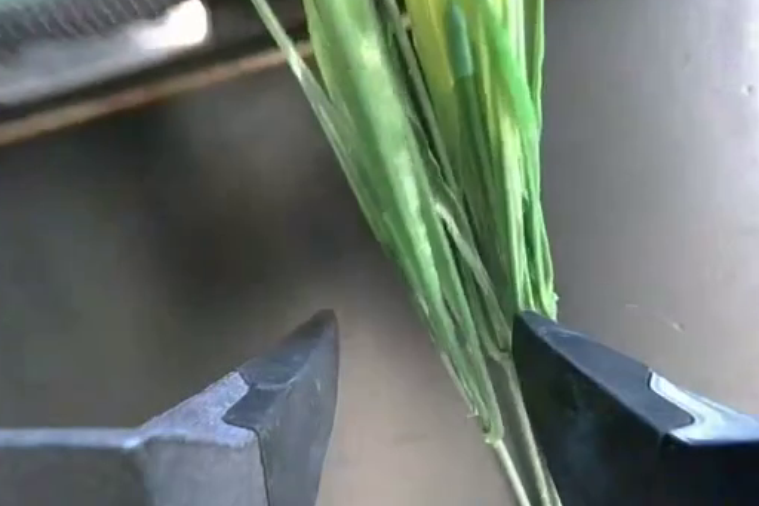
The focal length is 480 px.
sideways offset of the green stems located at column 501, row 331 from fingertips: 18 millimeters to the right
